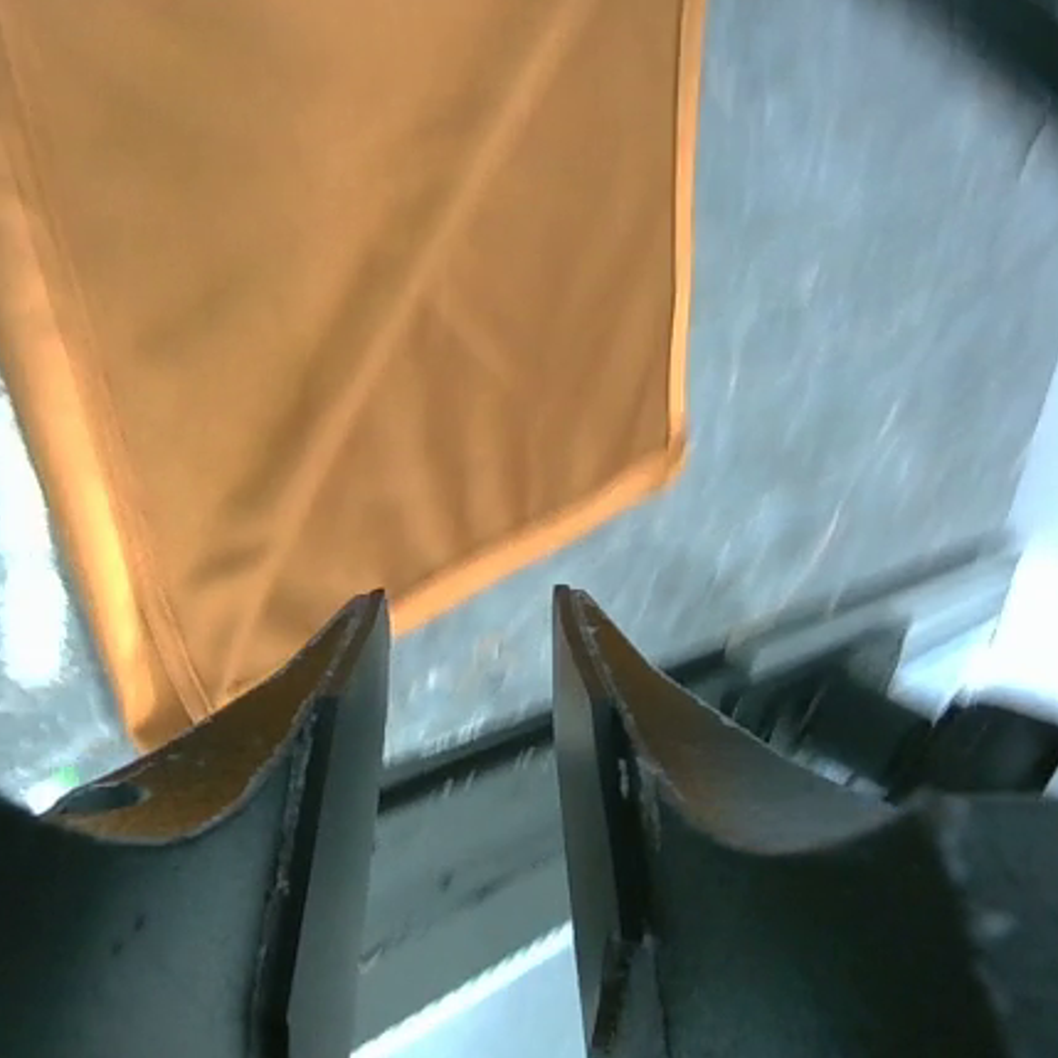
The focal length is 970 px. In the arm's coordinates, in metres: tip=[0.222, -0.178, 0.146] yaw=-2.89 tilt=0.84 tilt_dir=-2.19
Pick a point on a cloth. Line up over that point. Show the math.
Cloth: at (319, 183)
Spot straight below the gripper: (119, 415)
Gap right in the image ≈ 0.063 m
Gap up in the image ≈ 0.053 m
Image right, in the arm's axes = (cos(yaw), sin(yaw)) = (cos(-2.89), sin(-2.89)) = (-0.969, -0.249)
Image up, in the arm's axes = (-sin(yaw), cos(yaw)) = (0.249, -0.969)
Move = gap right × image right + gap up × image up = 0.063 × (-0.969, -0.249) + 0.053 × (0.249, -0.969) = (-0.048, -0.067) m
New position = tip + move = (0.222, -0.178) + (-0.048, -0.067) = (0.174, -0.245) m
Length of the move = √((-0.048)² + (-0.067)²) = 0.082 m
Lined up already (within 0.02 m)? 0.082 ≥ 0.02, so no
